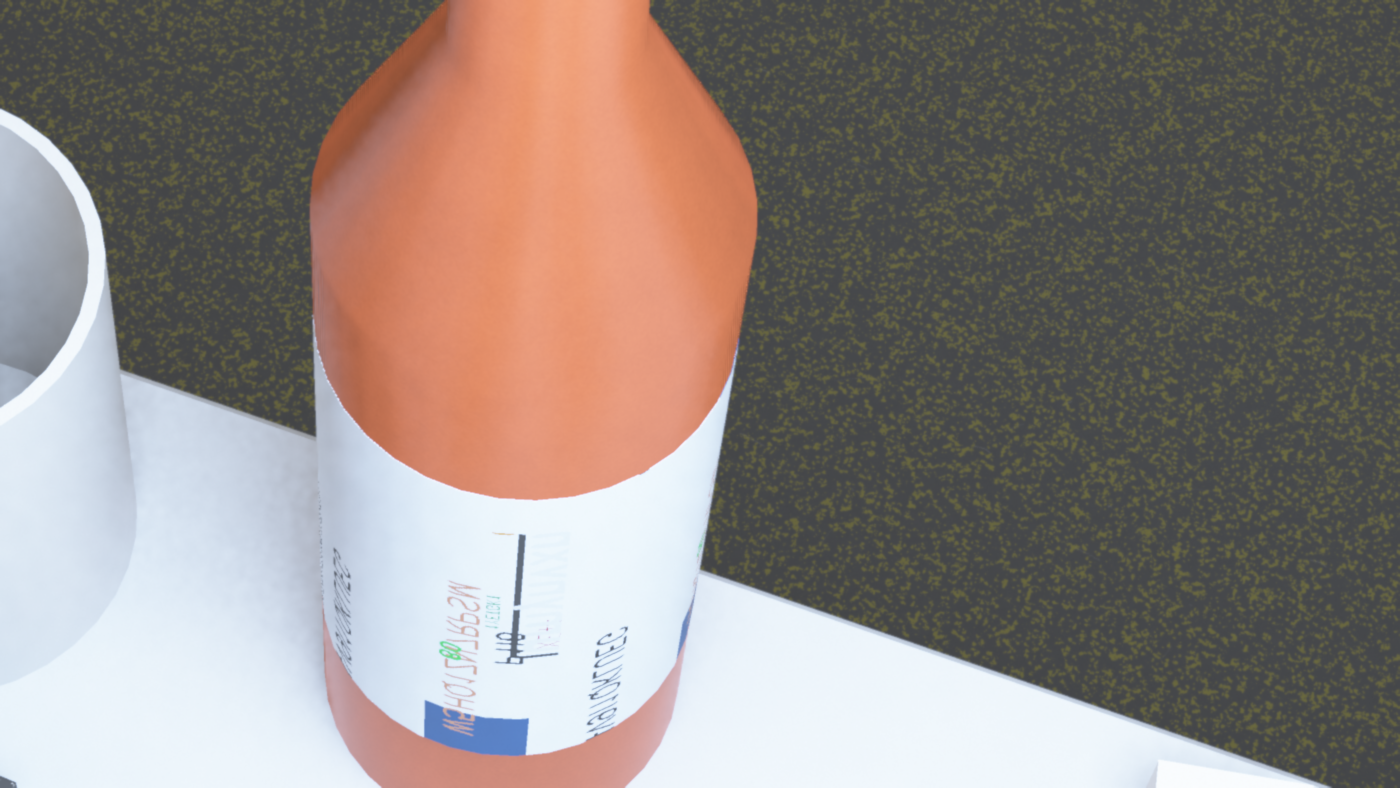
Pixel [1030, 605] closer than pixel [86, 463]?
No

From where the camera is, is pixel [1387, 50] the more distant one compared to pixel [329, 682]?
Yes

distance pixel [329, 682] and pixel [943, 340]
~0.98 meters

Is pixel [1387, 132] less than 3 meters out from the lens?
Yes

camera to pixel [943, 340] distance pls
~1.72 meters

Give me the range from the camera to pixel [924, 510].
~1.67 meters

